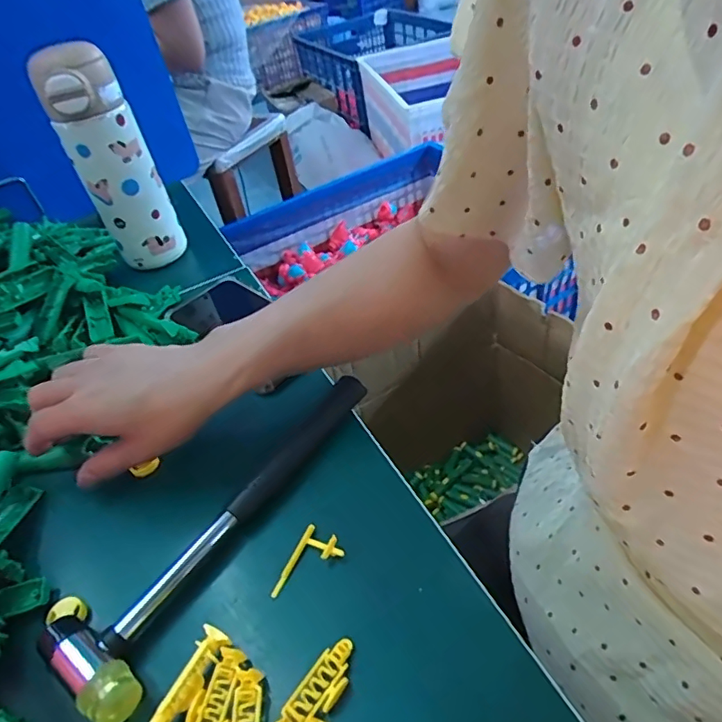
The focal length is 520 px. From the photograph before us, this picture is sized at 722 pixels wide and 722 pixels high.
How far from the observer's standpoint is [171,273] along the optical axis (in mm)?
571

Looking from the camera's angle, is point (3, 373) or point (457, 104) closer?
point (457, 104)

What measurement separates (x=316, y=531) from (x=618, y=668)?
0.589 ft

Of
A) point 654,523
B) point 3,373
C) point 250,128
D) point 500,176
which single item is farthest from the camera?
point 250,128

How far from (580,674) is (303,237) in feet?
3.939

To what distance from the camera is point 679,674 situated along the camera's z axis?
0.248 metres

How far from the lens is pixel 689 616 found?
244mm

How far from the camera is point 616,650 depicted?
0.278 meters

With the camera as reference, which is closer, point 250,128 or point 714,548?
point 714,548

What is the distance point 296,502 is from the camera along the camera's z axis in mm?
330

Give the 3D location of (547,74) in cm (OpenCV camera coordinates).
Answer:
(7.0, -10.8, 19.6)

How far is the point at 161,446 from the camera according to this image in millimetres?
325

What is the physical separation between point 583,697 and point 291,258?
117.7 centimetres

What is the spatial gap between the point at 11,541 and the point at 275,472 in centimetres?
16.8

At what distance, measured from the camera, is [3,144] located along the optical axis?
679 mm

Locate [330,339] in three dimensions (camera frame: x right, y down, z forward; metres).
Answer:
(-0.020, -0.014, 0.340)

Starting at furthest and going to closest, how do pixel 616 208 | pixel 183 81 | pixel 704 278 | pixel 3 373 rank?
pixel 183 81, pixel 3 373, pixel 616 208, pixel 704 278

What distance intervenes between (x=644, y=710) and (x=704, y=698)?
0.051m

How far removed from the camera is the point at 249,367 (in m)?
0.321

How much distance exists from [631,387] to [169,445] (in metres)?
0.265

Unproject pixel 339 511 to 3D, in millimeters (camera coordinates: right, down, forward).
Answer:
(-13, 91, 316)

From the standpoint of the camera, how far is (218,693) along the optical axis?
249 millimetres

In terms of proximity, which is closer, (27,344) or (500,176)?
(500,176)
